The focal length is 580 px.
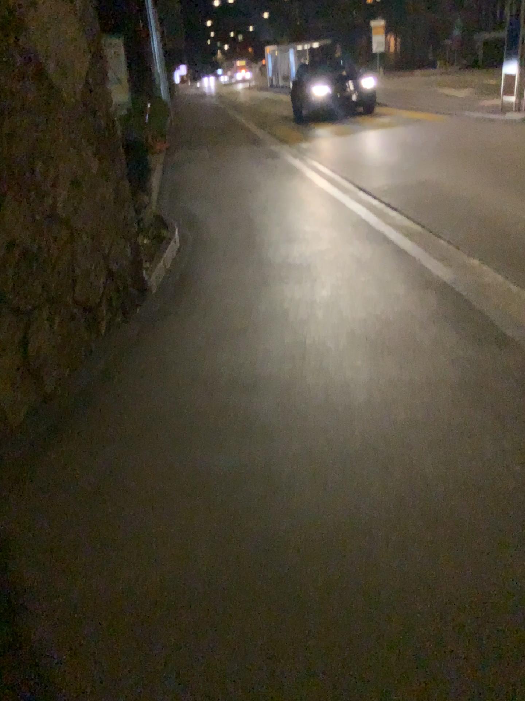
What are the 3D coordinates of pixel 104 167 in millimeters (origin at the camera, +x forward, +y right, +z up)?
(3537, -963, 1074)

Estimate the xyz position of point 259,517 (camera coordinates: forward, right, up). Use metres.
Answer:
(2.00, -0.01, -0.60)

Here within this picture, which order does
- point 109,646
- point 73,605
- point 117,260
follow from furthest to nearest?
point 117,260 → point 73,605 → point 109,646

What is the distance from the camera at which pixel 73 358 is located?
3137 millimetres

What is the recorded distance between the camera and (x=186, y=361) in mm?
3139

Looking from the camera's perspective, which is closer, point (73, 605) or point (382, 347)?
point (73, 605)

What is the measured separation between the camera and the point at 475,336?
126 inches

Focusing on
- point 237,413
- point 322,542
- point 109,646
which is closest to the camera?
point 109,646

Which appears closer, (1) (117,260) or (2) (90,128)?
(2) (90,128)

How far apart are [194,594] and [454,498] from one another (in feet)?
3.13

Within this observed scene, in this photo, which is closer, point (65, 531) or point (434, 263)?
point (65, 531)

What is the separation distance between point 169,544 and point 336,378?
1275mm

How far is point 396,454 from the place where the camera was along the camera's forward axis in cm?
228

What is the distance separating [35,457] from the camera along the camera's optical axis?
7.94 ft

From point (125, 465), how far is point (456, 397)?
1.50 metres

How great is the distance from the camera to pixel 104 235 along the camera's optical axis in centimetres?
353

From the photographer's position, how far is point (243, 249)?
4.98m

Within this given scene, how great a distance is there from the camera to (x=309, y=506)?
204 centimetres

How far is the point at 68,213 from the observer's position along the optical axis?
3098 millimetres

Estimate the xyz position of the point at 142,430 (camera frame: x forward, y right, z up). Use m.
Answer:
(2.56, -0.53, -0.38)

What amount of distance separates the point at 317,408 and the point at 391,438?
0.39m

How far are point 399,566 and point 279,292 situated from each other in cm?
247

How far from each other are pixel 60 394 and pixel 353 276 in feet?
7.39
